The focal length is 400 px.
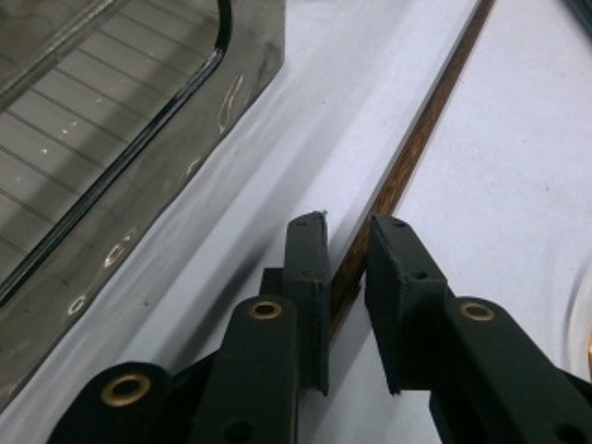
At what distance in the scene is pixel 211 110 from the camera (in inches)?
4.37

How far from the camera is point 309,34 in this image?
14.8cm

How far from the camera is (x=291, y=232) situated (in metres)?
0.09

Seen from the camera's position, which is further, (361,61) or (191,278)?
(361,61)

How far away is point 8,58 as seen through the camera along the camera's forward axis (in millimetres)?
135

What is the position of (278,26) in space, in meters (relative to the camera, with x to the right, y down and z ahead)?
(-0.005, -0.060, 0.123)

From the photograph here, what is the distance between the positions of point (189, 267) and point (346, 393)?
0.177 ft

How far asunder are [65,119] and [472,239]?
5.21 inches

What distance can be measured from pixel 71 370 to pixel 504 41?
18.1 centimetres

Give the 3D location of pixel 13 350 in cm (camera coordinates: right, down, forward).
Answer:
(-6.1, 2.8, 8.8)

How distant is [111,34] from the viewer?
0.470 feet

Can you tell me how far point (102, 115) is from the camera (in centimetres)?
13.0

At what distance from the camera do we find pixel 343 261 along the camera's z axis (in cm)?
11.5

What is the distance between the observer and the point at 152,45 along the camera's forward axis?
0.14 m

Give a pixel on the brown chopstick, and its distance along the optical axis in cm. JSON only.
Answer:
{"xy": [400, 174], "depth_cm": 12.7}

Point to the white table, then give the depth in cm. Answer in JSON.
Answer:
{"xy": [518, 185], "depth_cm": 12.8}

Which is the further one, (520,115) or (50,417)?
(520,115)
